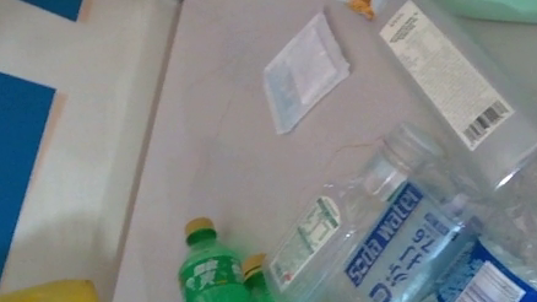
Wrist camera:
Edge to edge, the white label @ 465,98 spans 3.2cm.
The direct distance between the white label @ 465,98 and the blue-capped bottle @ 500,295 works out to 11.1cm.
